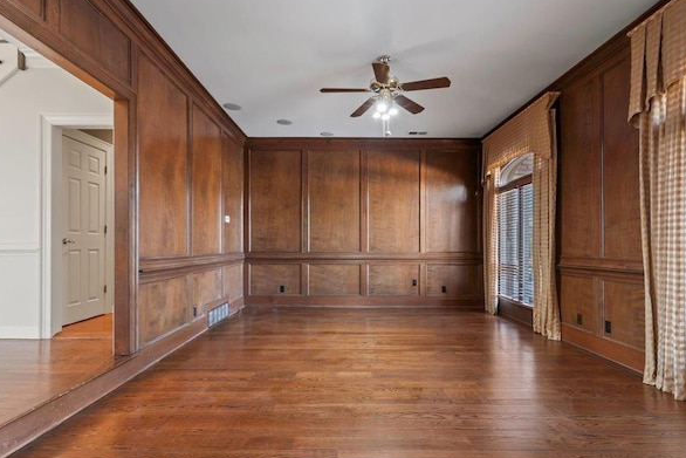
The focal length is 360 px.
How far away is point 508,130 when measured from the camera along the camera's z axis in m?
4.89

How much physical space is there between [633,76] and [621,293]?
5.78ft

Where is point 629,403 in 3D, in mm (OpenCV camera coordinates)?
(1867, 1138, 2321)

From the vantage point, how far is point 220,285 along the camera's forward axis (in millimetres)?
4929

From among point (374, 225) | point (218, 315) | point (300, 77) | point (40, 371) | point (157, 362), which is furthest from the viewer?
point (374, 225)

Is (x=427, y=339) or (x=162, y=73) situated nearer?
(x=162, y=73)

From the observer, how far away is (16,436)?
1.78m

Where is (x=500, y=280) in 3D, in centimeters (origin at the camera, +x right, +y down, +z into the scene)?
(241, 79, 548)

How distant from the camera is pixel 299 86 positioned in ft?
13.1

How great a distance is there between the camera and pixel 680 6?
2.40 meters

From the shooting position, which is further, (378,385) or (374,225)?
(374,225)

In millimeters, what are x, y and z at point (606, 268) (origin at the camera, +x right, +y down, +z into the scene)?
(2370, 359, 3215)

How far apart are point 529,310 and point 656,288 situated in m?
2.08

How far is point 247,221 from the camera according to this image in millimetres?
6046

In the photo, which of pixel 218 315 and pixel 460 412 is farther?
pixel 218 315

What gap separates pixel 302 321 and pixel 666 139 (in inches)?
161

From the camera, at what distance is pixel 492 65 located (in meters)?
3.54

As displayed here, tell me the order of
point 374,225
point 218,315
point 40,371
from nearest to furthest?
point 40,371 < point 218,315 < point 374,225

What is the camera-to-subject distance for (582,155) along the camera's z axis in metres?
3.63

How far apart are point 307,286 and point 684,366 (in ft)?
15.2

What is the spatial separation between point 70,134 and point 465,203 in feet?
18.2

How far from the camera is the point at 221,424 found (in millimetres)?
2050

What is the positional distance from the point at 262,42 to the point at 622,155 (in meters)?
3.24
